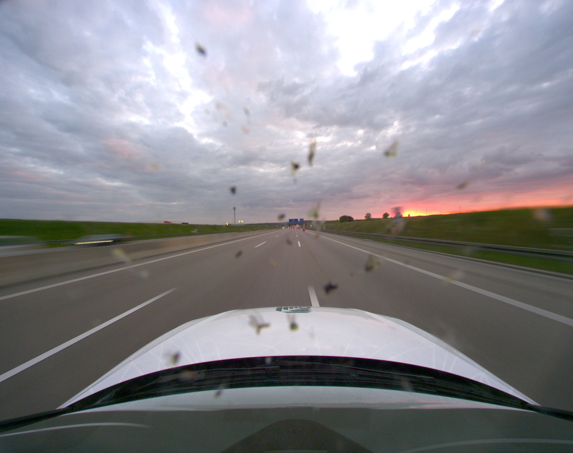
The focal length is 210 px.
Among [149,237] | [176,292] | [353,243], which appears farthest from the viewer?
[149,237]

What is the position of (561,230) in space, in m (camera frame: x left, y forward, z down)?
(-11.42, 9.04, 0.20)

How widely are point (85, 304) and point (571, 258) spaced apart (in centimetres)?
1202

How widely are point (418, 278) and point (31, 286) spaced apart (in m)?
10.7

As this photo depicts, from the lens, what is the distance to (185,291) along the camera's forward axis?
5184mm

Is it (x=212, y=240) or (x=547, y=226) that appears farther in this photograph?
(x=212, y=240)

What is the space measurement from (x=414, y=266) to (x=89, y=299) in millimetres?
9604

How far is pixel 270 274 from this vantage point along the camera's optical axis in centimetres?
691

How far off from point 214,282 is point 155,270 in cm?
338

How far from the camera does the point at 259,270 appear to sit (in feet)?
24.8

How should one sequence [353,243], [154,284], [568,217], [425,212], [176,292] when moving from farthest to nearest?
1. [425,212]
2. [353,243]
3. [568,217]
4. [154,284]
5. [176,292]

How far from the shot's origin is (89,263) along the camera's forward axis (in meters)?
8.35

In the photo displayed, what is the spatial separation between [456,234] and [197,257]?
16288 mm

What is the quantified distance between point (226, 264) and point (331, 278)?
15.8 ft

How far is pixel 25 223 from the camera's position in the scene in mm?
26298

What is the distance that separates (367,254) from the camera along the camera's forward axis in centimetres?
1140

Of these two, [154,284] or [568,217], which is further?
[568,217]

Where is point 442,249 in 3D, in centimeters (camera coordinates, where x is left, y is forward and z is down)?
(-821, 1159, 131)

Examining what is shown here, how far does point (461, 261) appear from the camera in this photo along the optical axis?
891cm

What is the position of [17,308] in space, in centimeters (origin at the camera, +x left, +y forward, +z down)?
(545, 428, 163)

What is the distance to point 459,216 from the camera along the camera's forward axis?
15.9 meters

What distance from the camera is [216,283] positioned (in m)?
5.95

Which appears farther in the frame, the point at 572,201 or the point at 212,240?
the point at 212,240
